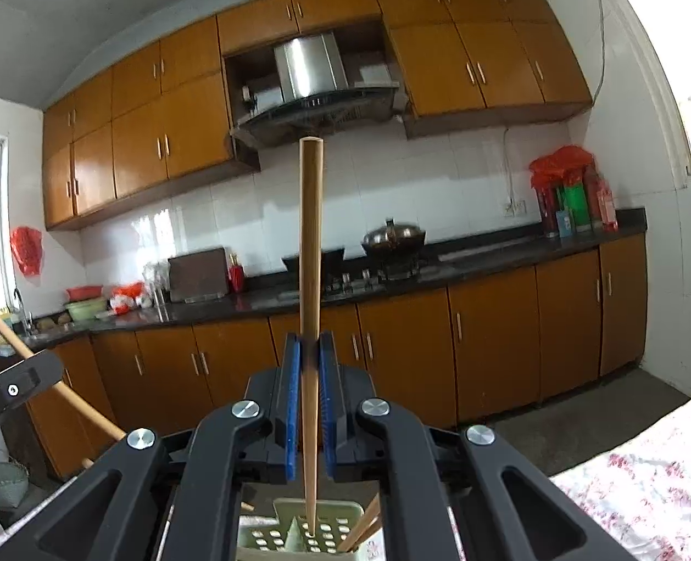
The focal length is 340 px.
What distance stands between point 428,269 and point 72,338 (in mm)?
1864

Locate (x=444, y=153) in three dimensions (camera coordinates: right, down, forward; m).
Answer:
(0.573, -0.703, 1.763)

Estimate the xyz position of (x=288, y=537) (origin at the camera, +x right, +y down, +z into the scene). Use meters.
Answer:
(-0.042, 0.226, 0.230)

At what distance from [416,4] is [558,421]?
213.5 cm

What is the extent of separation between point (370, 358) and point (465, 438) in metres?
1.32

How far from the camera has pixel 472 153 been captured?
1749 mm

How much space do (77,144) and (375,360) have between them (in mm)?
2206

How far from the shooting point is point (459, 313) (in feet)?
4.30

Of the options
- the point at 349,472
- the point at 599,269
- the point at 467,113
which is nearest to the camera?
the point at 349,472

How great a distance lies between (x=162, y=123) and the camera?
1493mm

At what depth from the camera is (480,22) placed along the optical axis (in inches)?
51.22

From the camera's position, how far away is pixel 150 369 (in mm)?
1461

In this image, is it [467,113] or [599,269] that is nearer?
[599,269]

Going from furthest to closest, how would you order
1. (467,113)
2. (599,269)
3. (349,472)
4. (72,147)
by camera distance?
(72,147) → (467,113) → (599,269) → (349,472)

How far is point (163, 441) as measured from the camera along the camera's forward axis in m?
0.07

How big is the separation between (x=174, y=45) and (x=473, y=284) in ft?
6.62

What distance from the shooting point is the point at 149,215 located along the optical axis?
6.415 feet

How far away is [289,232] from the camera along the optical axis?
188.2 centimetres

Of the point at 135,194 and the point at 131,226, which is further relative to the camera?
the point at 131,226

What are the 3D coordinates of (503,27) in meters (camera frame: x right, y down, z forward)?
(0.904, -1.320, 1.292)

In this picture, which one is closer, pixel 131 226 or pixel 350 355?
pixel 350 355

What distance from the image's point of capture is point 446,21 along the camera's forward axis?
131.8cm

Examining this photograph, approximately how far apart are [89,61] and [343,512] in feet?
9.04
